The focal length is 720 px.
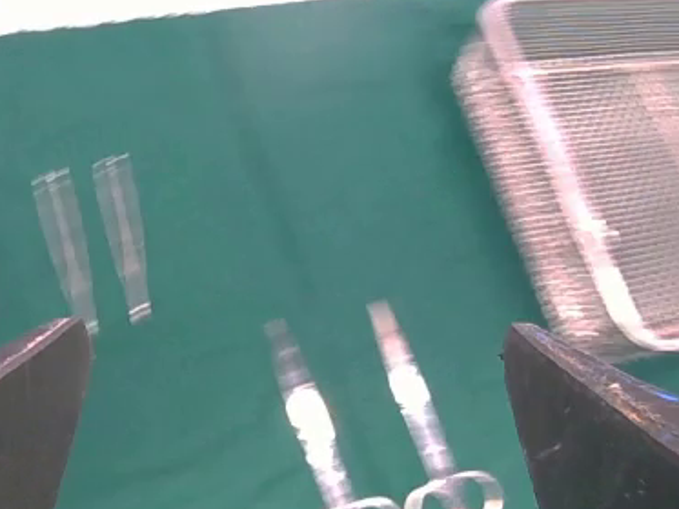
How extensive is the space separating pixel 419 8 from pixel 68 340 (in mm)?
465

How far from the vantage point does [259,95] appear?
465 millimetres

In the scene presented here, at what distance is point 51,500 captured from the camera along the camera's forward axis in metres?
0.127

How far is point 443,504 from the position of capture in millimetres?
393

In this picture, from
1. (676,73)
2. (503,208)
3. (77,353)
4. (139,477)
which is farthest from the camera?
(676,73)

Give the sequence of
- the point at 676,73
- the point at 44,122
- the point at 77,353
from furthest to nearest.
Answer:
1. the point at 676,73
2. the point at 44,122
3. the point at 77,353

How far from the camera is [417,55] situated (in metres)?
0.519

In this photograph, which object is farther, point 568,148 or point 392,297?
point 568,148

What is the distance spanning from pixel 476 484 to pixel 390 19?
1.078ft

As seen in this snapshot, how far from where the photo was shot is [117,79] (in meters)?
0.440

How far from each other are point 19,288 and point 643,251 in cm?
40.3

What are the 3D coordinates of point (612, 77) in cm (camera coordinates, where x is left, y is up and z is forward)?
(-21.2, 13.8, 56.5)

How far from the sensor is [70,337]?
13.6 centimetres

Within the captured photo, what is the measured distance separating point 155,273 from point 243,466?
0.116m

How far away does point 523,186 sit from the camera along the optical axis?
1.501 feet

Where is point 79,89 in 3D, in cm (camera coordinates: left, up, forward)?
(16.0, 10.1, 42.9)

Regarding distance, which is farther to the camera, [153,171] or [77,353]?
[153,171]

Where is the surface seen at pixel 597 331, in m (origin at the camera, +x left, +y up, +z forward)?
(-0.148, -0.045, 0.419)

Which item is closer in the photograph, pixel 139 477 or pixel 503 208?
pixel 139 477

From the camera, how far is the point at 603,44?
55.9 centimetres

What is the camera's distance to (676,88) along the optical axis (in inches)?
22.83

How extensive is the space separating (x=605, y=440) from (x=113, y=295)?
0.324m

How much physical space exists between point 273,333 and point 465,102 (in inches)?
8.92
